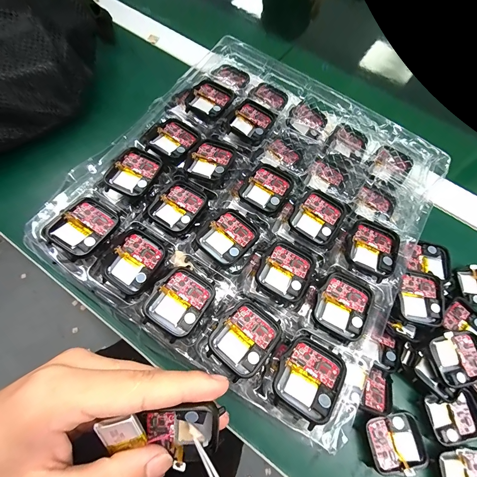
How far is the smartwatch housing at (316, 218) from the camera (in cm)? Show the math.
Edge pixels: (294, 209), (336, 233)
Real size ≈ 4.0 cm
Size in pixels = √((336 - 294)² + (233 - 209)²) = 48 px
Focal length ≈ 260 px
Depth = focal length × real size / size in pixels = 260 × 4.0 / 48 = 21.7 cm
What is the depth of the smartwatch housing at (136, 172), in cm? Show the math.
Edge pixels: (148, 153), (121, 193)
Real size ≈ 4.0 cm
Size in pixels = √((148 - 121)² + (193 - 153)²) = 48 px
Depth = focal length × real size / size in pixels = 260 × 4.0 / 48 = 21.7 cm
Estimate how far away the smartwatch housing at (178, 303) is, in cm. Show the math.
Edge pixels: (198, 277), (161, 328)
Real size ≈ 4.4 cm
Size in pixels = √((198 - 161)² + (328 - 277)²) = 63 px
Depth = focal length × real size / size in pixels = 260 × 4.4 / 63 = 18.2 cm
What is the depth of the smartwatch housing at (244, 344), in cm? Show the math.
Edge pixels: (271, 317), (225, 365)
Real size ≈ 4.4 cm
Size in pixels = √((271 - 225)² + (365 - 317)²) = 66 px
Depth = focal length × real size / size in pixels = 260 × 4.4 / 66 = 17.3 cm
